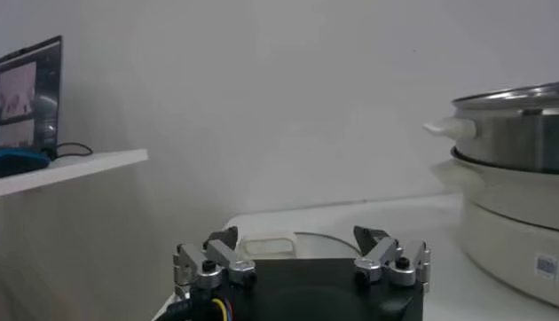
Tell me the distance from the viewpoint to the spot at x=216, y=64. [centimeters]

68.0

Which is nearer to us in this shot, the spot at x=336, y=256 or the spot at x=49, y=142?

spot at x=336, y=256

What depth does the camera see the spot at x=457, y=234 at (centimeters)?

47.6

